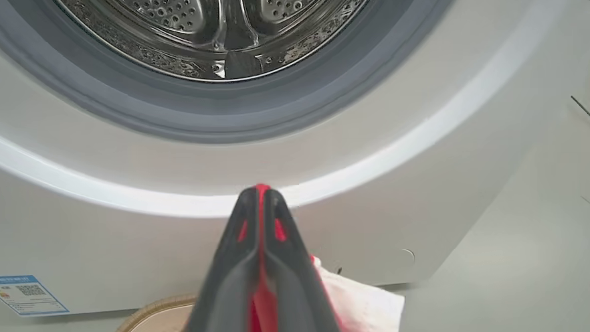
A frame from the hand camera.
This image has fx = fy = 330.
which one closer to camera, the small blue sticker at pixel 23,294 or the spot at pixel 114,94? The spot at pixel 114,94.
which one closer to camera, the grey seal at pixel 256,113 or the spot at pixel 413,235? The grey seal at pixel 256,113.
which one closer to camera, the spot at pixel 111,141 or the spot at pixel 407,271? The spot at pixel 111,141.
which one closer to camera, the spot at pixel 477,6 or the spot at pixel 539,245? The spot at pixel 477,6.
